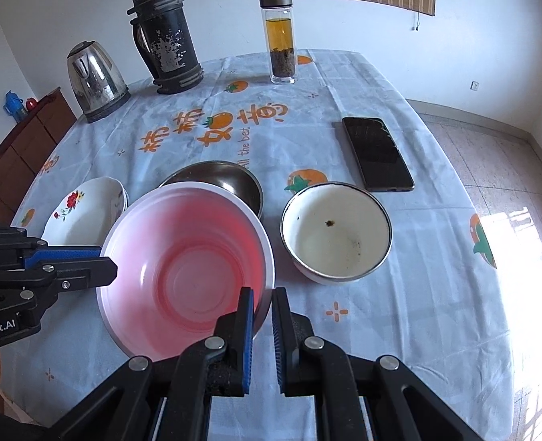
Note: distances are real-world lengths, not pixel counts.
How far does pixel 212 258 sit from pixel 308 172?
0.640 ft

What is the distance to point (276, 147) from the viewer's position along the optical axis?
0.355 meters

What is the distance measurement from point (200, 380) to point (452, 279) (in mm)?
279

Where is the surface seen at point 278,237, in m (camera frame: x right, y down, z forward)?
(0.008, 0.019, 0.269)

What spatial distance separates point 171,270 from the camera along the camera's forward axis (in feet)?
0.573

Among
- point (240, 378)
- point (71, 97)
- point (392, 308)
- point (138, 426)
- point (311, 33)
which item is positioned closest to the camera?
point (138, 426)

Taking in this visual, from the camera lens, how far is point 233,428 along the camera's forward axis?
16.1cm

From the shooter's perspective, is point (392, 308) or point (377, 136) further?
point (377, 136)

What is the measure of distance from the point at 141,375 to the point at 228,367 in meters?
0.029

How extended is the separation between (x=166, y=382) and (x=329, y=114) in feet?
1.433

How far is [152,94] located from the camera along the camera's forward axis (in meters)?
0.556

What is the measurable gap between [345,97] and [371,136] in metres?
0.147

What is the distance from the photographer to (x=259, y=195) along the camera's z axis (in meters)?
0.230

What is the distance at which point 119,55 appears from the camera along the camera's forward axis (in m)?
1.381

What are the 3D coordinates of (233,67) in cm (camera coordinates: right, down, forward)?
(-9.9, -43.0, 58.7)

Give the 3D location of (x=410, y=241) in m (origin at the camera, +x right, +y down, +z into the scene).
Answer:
(0.162, 0.023, 0.251)

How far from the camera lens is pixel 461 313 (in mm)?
195

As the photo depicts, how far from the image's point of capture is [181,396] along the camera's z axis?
0.165 feet

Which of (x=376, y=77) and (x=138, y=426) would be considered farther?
(x=376, y=77)

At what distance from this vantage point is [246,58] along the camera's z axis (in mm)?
622

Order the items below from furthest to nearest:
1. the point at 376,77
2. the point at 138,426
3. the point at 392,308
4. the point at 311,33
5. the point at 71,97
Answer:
the point at 71,97
the point at 311,33
the point at 376,77
the point at 392,308
the point at 138,426

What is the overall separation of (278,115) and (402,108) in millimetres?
254

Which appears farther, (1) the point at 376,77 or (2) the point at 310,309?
(1) the point at 376,77
